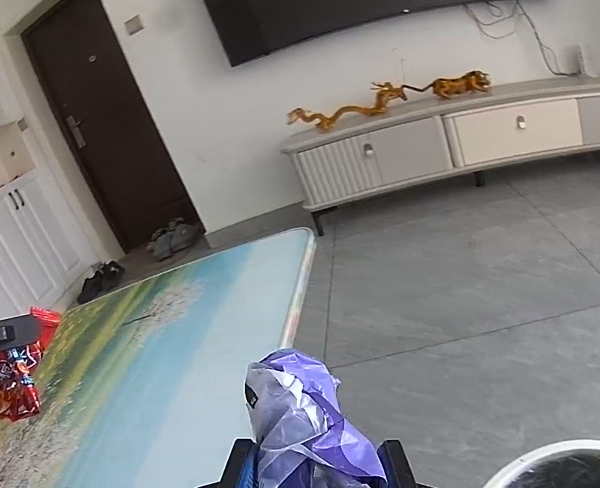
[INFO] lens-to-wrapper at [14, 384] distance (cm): 20
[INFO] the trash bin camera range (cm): 32
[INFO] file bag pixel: No file bag visible
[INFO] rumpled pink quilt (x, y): No rumpled pink quilt in this image
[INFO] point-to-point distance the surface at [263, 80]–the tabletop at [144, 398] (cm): 171
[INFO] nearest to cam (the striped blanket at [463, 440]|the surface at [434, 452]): No striped blanket in view
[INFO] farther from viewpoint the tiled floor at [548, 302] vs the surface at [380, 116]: surface at [380, 116]
